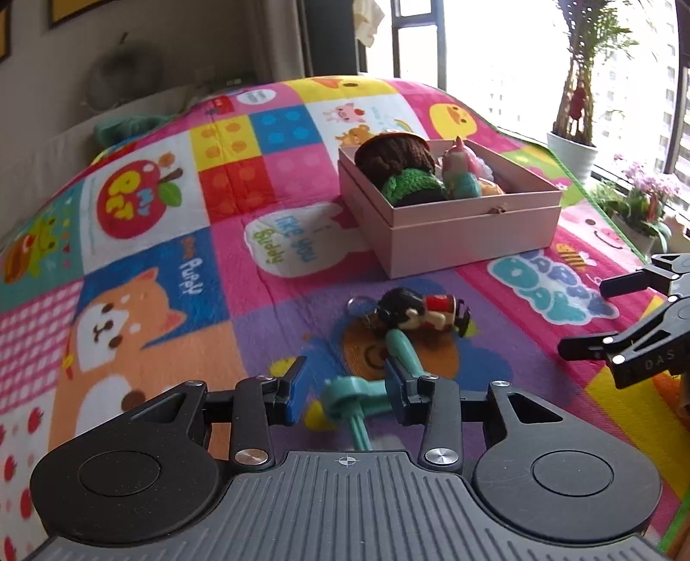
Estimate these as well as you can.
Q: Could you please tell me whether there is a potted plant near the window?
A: Yes, there is a potted plant near the window.
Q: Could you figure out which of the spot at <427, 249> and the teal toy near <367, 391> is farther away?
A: spot at <427, 249>
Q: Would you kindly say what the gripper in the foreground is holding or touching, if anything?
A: The gripper's jaws are open and do not appear to be holding anything, though a teal object lies just beyond them.
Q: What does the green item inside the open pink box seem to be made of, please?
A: Knitted or crocheted yarn
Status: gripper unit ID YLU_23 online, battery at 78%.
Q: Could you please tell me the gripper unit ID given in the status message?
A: YLU_23
